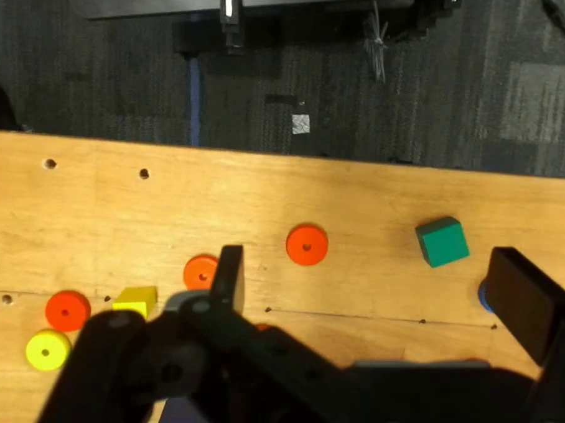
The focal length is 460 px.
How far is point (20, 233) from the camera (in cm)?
40.3
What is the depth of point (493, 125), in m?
1.302
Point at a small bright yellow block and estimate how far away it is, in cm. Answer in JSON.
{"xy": [135, 299], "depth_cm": 38.7}
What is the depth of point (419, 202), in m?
0.405
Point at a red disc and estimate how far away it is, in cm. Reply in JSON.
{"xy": [69, 304], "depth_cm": 40.7}
